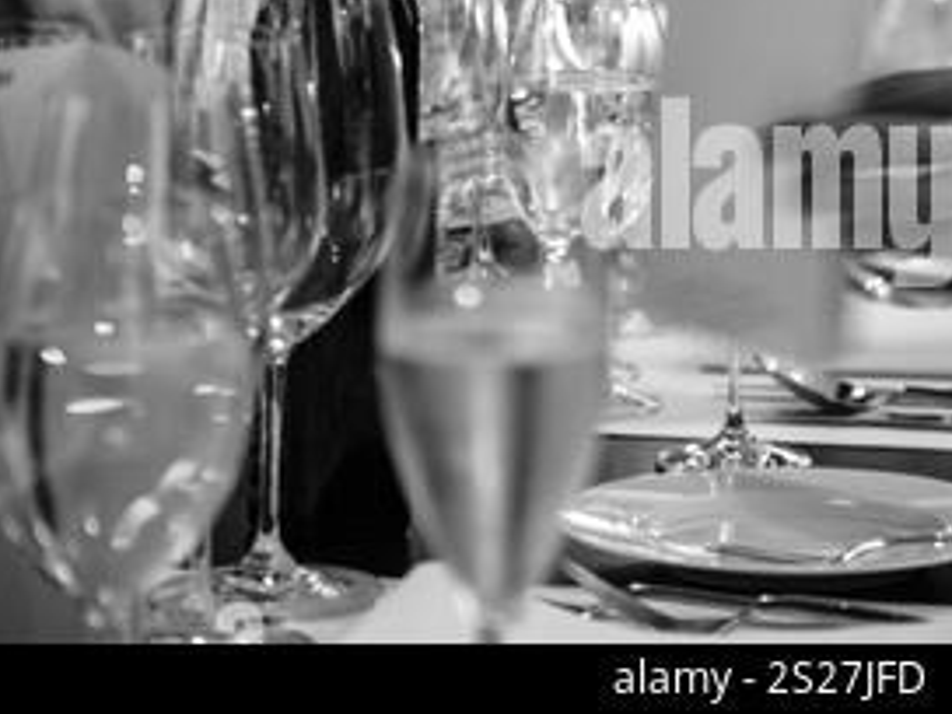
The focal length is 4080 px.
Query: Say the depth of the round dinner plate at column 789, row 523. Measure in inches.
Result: It's roughly 62.5 in from the lens.
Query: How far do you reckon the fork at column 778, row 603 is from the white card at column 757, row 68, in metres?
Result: The distance is about 0.216 m.
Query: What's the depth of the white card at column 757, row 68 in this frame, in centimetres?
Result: Roughly 159.0 cm from the viewpoint.
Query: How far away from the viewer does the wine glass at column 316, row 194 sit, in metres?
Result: About 1.474 m.
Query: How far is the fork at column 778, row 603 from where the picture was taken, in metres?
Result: About 1.514 m from the camera.
